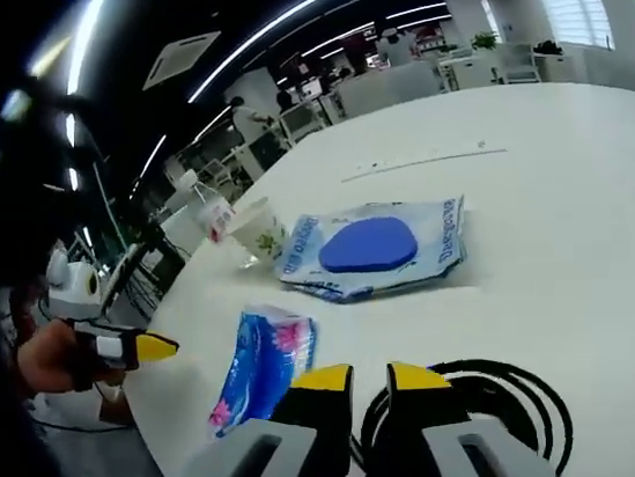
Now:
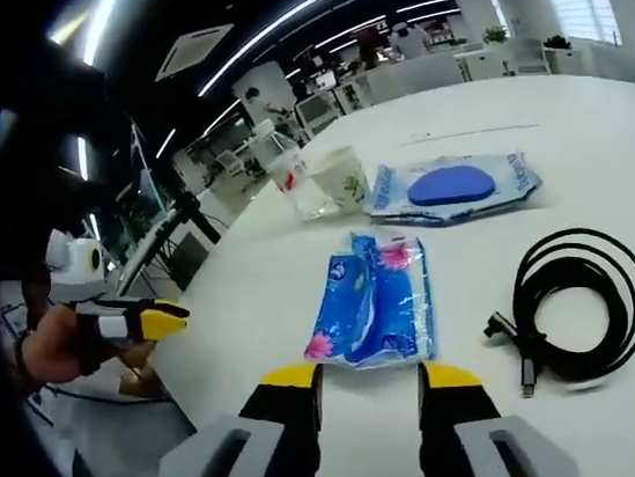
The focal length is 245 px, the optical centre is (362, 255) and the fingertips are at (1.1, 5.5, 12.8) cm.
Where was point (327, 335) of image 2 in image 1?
[228, 404]
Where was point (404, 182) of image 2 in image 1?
[323, 237]
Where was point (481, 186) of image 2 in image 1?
[399, 251]
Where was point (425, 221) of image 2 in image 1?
[326, 295]
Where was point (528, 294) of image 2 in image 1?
[375, 421]
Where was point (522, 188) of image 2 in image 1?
[443, 259]
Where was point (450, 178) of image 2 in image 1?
[367, 237]
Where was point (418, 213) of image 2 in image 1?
[319, 284]
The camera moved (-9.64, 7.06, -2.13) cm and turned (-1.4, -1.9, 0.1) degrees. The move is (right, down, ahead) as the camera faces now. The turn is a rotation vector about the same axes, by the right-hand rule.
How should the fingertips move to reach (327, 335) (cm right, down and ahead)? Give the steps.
Same point in image 1: (228, 404)
Lens distortion: too large to triangulate
Depth by eye: about 20.9 cm
Right of the camera: about -3.1 cm
Down from the camera: about 7.1 cm
From the fingertips = (right, down, depth) - fingertips = (-3.1, 7.1, 20.9) - (1.1, 5.5, 12.8) = (-4.2, 1.6, 8.1) cm
Between the fingers? no
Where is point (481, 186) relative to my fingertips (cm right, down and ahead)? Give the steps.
Same point in image 1: (399, 251)
Lens distortion: too large to triangulate
Depth by eye: about 25.0 cm
Right of the camera: about 13.7 cm
Down from the camera: about -7.9 cm
From the fingertips = (right, down, depth) - fingertips = (13.7, -7.9, 25.0) - (1.1, 5.5, 12.8) = (12.6, -13.4, 12.2) cm
Between the fingers? no
